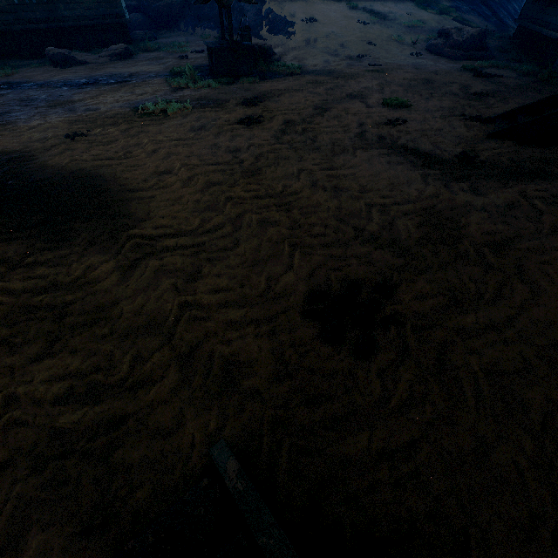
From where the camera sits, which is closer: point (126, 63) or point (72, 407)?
point (72, 407)

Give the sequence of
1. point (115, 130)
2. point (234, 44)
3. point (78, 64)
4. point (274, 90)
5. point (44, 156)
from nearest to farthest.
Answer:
point (44, 156), point (115, 130), point (274, 90), point (234, 44), point (78, 64)

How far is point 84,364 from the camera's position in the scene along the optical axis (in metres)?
2.24

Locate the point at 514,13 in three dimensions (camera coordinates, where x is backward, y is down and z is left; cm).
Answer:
(-2216, -2108, -1873)

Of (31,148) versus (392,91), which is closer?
(31,148)

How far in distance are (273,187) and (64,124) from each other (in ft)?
17.3

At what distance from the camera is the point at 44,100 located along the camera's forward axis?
7.65m

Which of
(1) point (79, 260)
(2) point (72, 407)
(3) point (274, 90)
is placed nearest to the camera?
(2) point (72, 407)

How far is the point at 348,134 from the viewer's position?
5.76 m

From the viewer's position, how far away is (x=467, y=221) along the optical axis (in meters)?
3.39

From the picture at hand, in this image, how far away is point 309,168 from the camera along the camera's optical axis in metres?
4.68

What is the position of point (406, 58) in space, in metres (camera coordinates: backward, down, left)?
(-12.40, -9.78, -5.68)

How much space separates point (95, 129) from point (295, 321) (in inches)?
248

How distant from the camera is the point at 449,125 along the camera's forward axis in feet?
20.2

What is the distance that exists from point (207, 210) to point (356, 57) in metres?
13.1

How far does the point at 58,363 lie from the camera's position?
2262 mm

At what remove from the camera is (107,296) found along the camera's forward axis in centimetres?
276

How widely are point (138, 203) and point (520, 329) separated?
452 centimetres

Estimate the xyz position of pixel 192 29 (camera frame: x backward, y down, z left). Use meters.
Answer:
(-17.53, -15.70, 5.45)

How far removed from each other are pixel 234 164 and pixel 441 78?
29.5 feet

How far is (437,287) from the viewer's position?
2648mm

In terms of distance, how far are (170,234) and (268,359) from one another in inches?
82.9

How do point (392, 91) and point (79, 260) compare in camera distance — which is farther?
point (392, 91)
